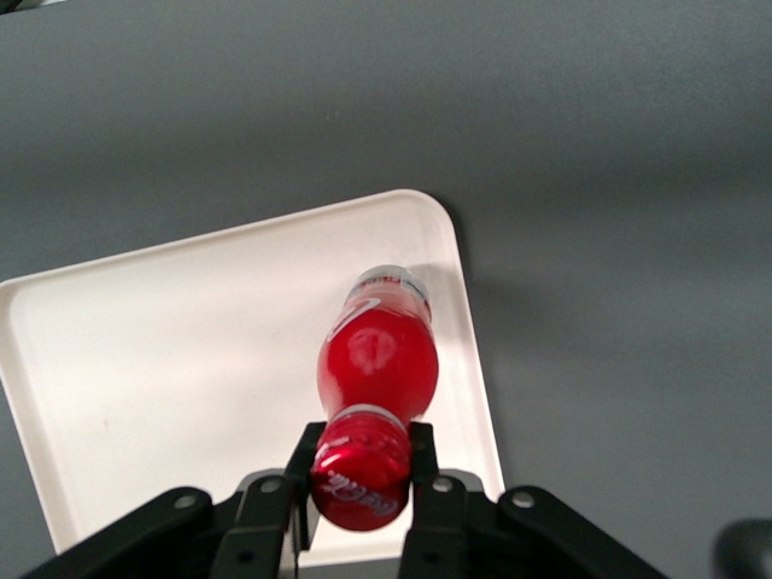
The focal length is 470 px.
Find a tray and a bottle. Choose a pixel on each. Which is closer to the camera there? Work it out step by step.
Tray: at (159, 364), depth ≈ 35.6 cm
Bottle: at (376, 370), depth ≈ 16.7 cm
Comparison: 16.7 < 35.6
Answer: bottle
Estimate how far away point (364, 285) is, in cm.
25.4
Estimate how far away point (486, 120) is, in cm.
30.6
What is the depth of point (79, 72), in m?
0.330
